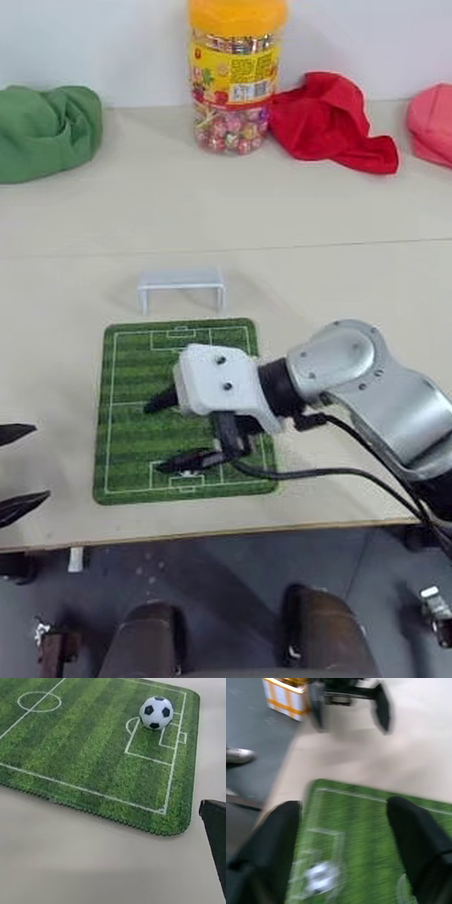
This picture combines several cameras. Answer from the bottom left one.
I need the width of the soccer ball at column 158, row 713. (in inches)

Something like 0.9 inches.

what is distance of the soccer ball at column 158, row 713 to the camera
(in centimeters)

Estimated at 22.9 centimeters.

